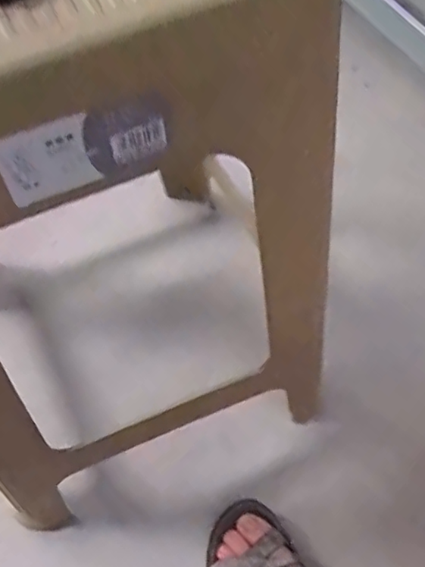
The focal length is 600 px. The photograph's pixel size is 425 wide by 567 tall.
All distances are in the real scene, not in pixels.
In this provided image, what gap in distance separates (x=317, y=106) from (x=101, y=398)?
1.525ft

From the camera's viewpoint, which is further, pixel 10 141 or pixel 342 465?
pixel 342 465

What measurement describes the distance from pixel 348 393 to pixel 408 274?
5.29 inches

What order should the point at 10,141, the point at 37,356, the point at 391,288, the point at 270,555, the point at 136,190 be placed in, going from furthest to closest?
the point at 136,190
the point at 37,356
the point at 391,288
the point at 270,555
the point at 10,141

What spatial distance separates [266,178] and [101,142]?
4.29 inches

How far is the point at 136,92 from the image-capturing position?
0.249m

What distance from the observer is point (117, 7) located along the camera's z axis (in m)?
0.238

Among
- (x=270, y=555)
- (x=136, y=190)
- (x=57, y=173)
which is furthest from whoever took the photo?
(x=136, y=190)

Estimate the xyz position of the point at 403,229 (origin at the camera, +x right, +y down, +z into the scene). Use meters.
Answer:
(0.181, -0.050, 0.579)

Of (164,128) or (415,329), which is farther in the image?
(415,329)

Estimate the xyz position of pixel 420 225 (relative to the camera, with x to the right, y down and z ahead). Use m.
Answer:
(0.197, -0.054, 0.578)

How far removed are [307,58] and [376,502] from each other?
18.81 inches

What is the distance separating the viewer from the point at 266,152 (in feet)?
1.071

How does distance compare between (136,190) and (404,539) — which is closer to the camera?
(404,539)

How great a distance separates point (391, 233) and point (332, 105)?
0.903 feet

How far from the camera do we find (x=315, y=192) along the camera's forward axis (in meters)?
0.377

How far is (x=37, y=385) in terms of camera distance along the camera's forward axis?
0.691 metres

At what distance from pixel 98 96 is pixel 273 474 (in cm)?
48.8

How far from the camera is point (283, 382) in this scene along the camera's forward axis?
56.1 centimetres

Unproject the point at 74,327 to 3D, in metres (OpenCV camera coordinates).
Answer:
(-0.169, 0.054, 0.725)

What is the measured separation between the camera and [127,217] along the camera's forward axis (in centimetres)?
92.5

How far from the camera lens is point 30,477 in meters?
0.503

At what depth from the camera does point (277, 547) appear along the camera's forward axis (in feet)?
1.736
